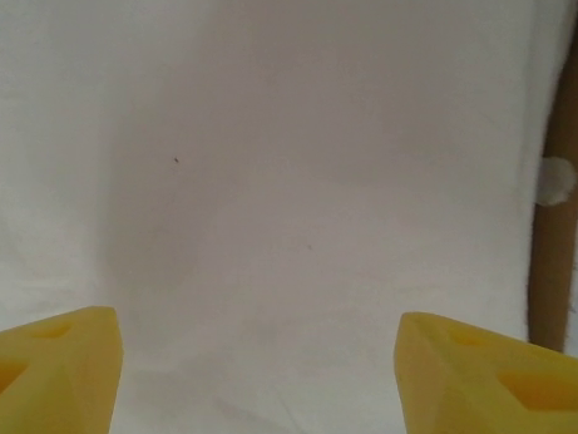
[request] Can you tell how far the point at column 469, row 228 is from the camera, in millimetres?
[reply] 123 mm, roughly.
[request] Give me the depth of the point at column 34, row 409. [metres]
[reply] The camera is 0.061 m from the point at column 34, row 409.
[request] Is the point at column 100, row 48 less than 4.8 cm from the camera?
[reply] No
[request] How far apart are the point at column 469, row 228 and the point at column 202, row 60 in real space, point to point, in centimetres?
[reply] Best guess: 7.6 cm.
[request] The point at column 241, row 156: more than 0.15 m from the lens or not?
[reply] No
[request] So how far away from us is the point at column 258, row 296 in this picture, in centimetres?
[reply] The camera is 11.6 cm from the point at column 258, row 296.
